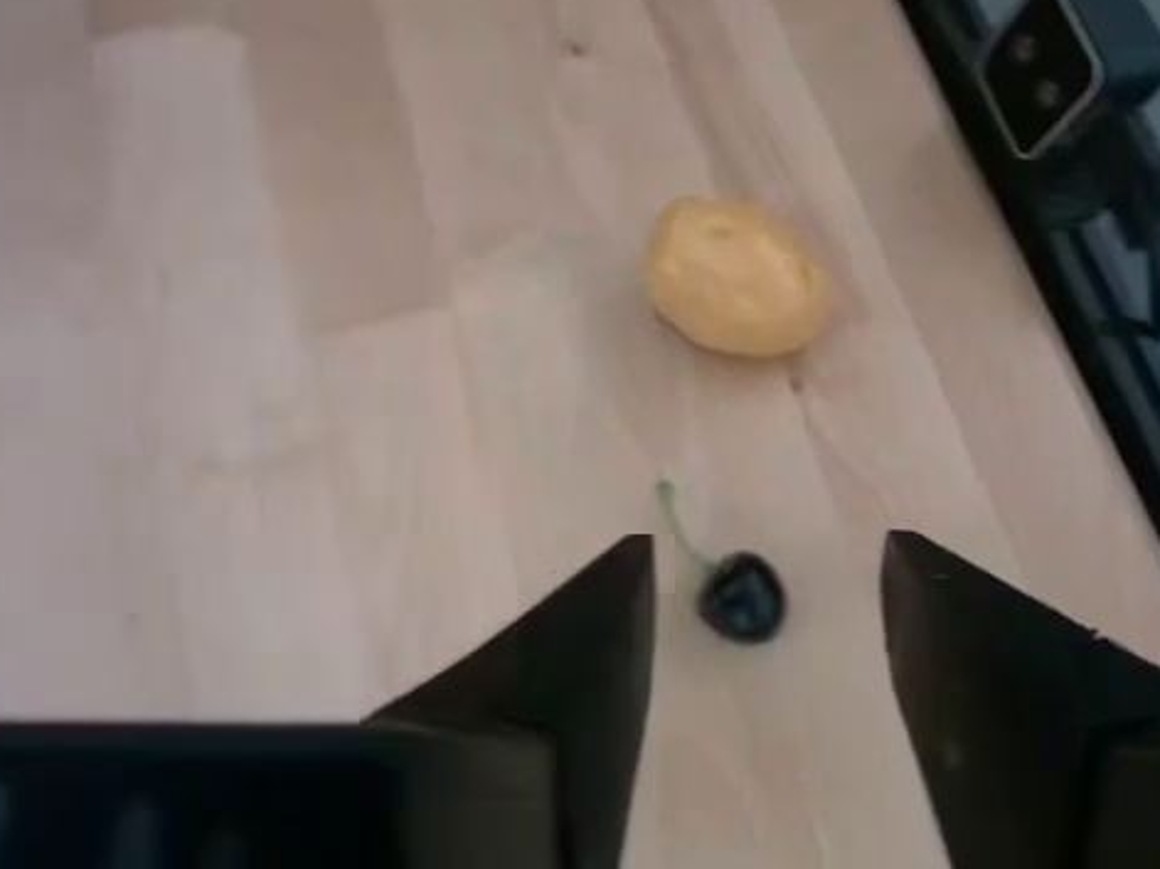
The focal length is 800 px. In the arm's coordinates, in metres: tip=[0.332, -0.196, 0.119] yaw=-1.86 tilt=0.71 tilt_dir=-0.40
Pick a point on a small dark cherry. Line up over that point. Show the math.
Small dark cherry: at (742, 594)
Going straight down, the gripper lands at: (677, 655)
Error right in the image: about 0.017 m
Error up in the image: about 0.016 m
Image right, in the arm's axes = (cos(yaw), sin(yaw)) = (cos(-1.86), sin(-1.86)) = (-0.285, -0.958)
Image up, in the arm's axes = (-sin(yaw), cos(yaw)) = (0.958, -0.285)
Move = error right * image right + error up * image up = 0.017 * (-0.285, -0.958) + 0.016 * (0.958, -0.285) = (0.010, -0.021) m
New position = tip + move = (0.332, -0.196) + (0.010, -0.021) = (0.342, -0.217) m
Distance to move = sqrt(0.010^2 + (-0.021)^2) = 0.023 m
Lined up before the move (within 0.02 m)? 0.023 >= 0.02, so no
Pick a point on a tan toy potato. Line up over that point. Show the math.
Tan toy potato: at (737, 276)
Going straight down, the gripper lands at: (677, 655)
Error right in the image: about 0.014 m
Error up in the image: about 0.101 m
Image right, in the arm's axes = (cos(yaw), sin(yaw)) = (cos(-1.86), sin(-1.86)) = (-0.285, -0.958)
Image up, in the arm's axes = (-sin(yaw), cos(yaw)) = (0.958, -0.285)
Move = error right * image right + error up * image up = 0.014 * (-0.285, -0.958) + 0.101 * (0.958, -0.285) = (0.093, -0.042) m
New position = tip + move = (0.332, -0.196) + (0.093, -0.042) = (0.425, -0.238) m
Distance to move = sqrt(0.093^2 + (-0.042)^2) = 0.102 m
Lined up before the move (within 0.02 m)? 0.102 >= 0.02, so no
